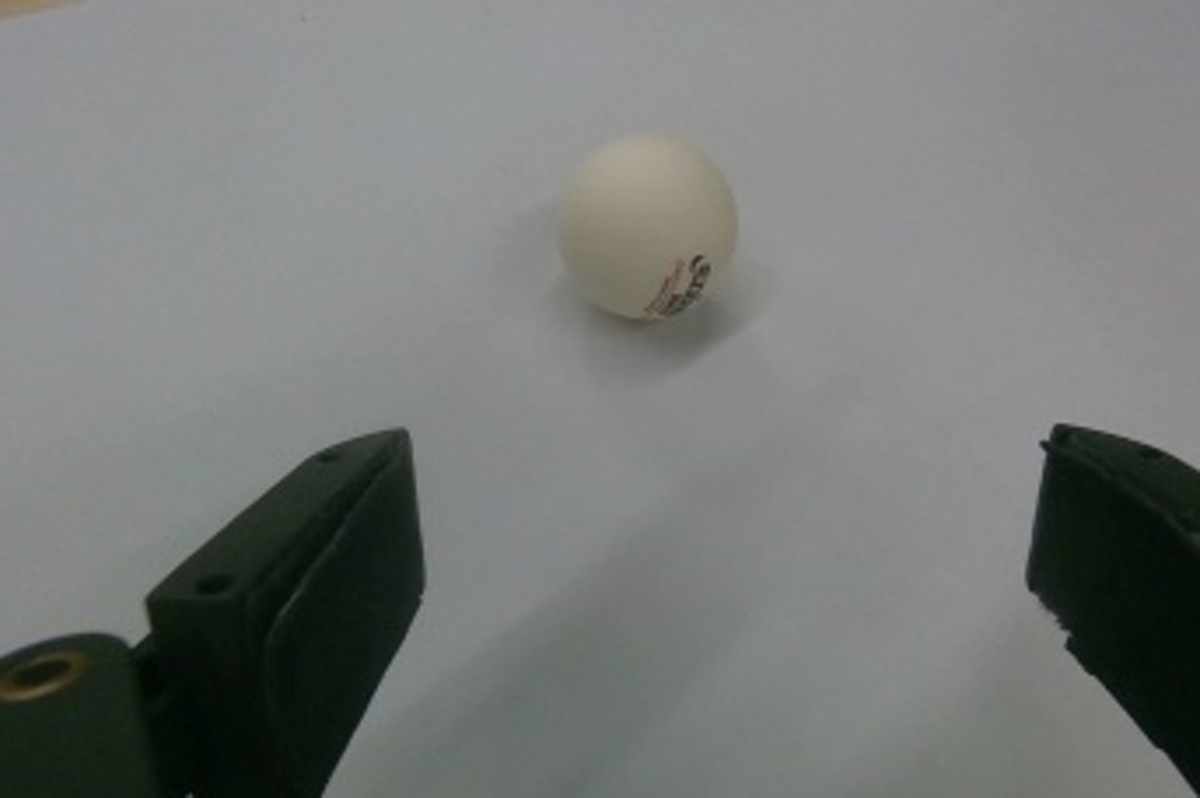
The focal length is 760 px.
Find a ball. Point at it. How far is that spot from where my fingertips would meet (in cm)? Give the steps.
Where the fingertips would meet: at (716, 470), depth: about 11.4 cm
Ball: at (648, 225), depth: about 15.4 cm
Ahead = object depth - fingertip depth = 15.4 - 11.4 = 4.0 cm
Right of the fingertips: about -1.0 cm
Down from the fingertips: about -4.7 cm
Total distance = sqrt(ahead^2 + right^2 + down^2) = sqrt(4.0^2 + (-1.0)^2 + (-4.7)^2) = 6.3 cm
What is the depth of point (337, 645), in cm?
7.5
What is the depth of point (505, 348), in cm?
17.4
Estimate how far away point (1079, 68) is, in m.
0.260
